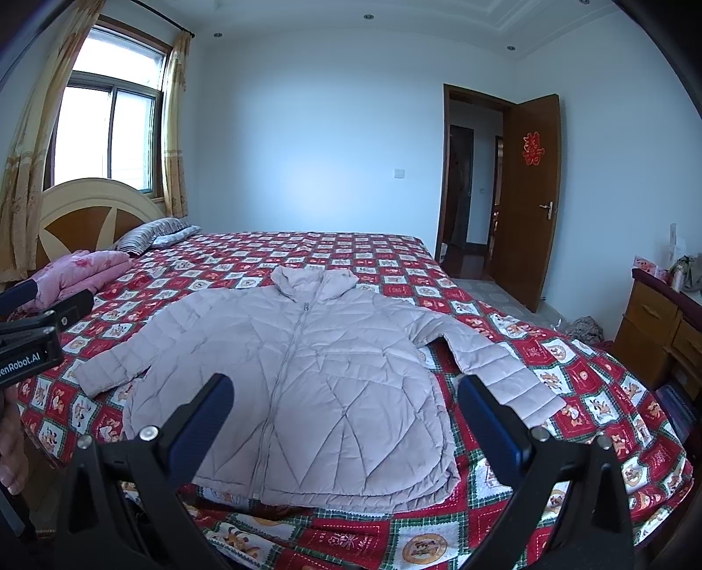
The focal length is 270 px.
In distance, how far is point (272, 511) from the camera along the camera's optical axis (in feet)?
0.794

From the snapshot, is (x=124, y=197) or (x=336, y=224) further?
(x=336, y=224)

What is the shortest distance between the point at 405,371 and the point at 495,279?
2.913 metres

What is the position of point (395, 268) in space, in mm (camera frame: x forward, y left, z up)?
(1035, -205, 120)

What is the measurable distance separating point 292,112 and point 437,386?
8.734ft

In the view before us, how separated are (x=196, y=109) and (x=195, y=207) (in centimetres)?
111.6

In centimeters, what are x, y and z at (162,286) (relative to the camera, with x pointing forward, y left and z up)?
(81.7, 65.5, 4.4)

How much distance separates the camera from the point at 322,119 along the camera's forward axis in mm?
2142

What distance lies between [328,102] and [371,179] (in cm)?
89.8

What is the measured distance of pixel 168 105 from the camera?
1.439 meters

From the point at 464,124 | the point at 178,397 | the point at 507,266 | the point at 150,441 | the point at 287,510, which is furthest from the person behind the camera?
the point at 464,124

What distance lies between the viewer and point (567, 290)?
1.635 meters

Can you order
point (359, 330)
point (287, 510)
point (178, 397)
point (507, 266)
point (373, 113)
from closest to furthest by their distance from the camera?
point (287, 510), point (178, 397), point (359, 330), point (373, 113), point (507, 266)

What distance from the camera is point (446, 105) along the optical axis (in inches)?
78.98

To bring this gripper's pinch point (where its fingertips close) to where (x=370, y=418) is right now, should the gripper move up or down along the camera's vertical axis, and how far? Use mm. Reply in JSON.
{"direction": "down", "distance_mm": 123}

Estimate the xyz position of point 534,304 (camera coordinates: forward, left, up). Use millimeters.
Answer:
(2006, -1750, -49)

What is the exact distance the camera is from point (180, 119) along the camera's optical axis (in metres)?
1.651

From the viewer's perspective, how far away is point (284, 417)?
0.341 m

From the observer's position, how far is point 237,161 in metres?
2.301

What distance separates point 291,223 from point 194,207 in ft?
3.649

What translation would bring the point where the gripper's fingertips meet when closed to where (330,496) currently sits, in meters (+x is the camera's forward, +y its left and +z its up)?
(0.118, 0.015, -0.190)

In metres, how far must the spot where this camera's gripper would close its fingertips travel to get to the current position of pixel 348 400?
0.255

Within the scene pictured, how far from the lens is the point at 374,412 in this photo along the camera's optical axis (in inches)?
13.37

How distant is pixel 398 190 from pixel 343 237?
1.200m

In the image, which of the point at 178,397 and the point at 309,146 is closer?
the point at 178,397

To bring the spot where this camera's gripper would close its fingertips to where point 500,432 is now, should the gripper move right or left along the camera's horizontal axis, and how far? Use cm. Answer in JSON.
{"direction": "right", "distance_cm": 5.2}

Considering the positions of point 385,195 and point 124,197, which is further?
point 385,195
